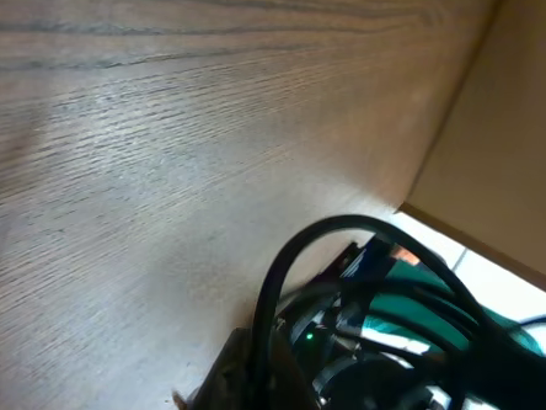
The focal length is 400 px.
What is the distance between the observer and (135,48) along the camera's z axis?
13.3 cm

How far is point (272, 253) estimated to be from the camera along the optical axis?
0.33 m

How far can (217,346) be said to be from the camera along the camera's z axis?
334 millimetres

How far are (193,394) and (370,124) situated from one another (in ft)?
0.97

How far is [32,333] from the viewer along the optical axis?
6.08 inches

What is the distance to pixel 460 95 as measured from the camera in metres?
0.74

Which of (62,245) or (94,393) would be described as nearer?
(62,245)

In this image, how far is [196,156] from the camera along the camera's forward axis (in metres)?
0.19

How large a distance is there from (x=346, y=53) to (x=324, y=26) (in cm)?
4.4

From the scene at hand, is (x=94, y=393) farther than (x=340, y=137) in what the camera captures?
No

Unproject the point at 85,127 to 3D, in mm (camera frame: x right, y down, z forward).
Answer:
(-62, -26, 131)

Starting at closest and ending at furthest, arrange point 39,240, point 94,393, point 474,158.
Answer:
point 39,240, point 94,393, point 474,158

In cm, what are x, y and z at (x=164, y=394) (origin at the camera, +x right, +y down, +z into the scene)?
(-8.0, 13.9, 28.9)

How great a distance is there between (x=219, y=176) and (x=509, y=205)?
2.311 ft

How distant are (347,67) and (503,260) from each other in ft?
2.18

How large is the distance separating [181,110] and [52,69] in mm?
58

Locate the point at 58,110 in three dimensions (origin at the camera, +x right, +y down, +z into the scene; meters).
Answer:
(-0.066, -0.029, 0.121)

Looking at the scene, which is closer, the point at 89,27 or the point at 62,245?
the point at 89,27

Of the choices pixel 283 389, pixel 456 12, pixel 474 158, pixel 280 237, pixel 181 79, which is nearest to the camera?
pixel 283 389

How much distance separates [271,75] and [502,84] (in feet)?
2.10

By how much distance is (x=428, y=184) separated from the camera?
2.686 ft

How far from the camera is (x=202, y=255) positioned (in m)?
0.24

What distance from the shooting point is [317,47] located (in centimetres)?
23.3
